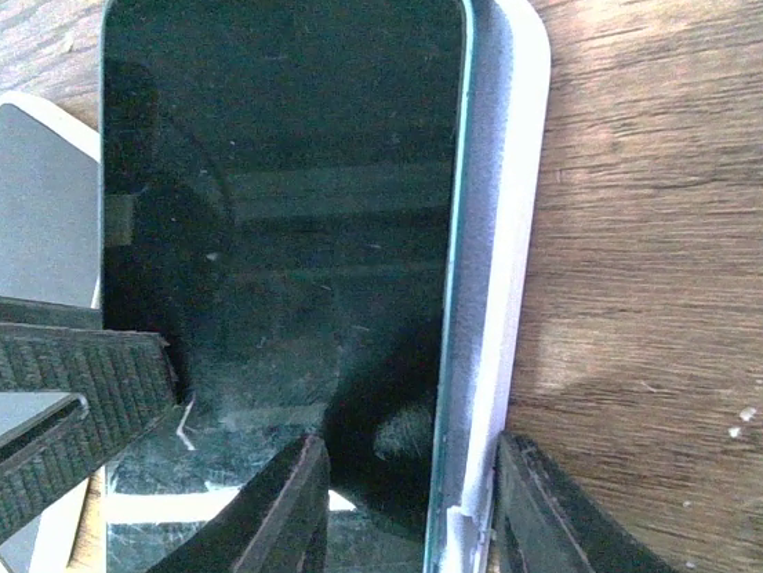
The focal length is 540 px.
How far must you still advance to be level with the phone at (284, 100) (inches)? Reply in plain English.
The forward distance from the fingertips along the tool axis to the phone at (284, 100) is 1.0 inches.
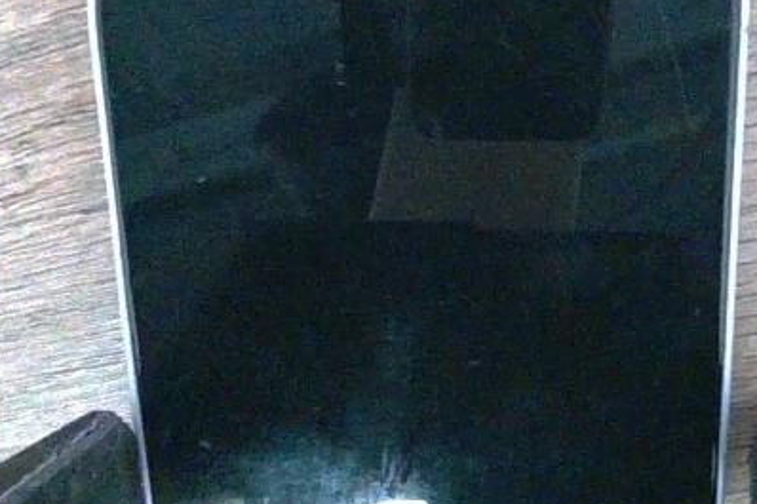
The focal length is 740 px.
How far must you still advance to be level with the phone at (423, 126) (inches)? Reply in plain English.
The forward distance from the fingertips along the tool axis to the phone at (423, 126) is 0.2 inches.
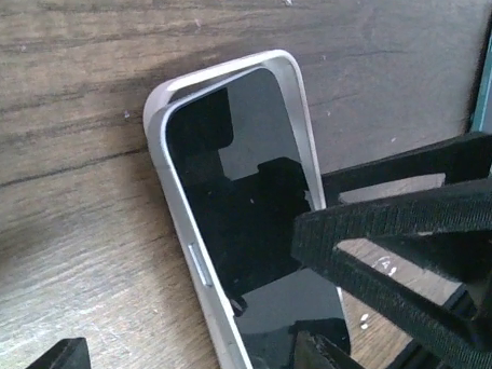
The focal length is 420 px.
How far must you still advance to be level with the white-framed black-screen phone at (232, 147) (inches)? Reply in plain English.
The forward distance from the fingertips along the tool axis to the white-framed black-screen phone at (232, 147) is 2.8 inches.
